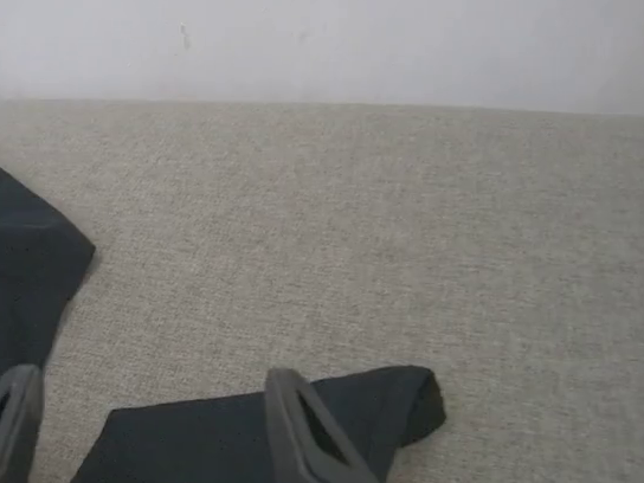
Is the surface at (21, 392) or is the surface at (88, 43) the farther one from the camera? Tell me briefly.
The surface at (88, 43) is further away.
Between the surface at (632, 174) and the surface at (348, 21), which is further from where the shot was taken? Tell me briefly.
That's the surface at (348, 21).
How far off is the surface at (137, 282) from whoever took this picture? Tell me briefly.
Depth: 0.279 meters.
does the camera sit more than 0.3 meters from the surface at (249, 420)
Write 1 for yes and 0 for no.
0
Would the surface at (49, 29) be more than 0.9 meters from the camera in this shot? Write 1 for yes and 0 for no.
0
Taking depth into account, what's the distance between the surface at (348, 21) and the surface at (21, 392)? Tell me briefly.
It comes to 0.490 meters.
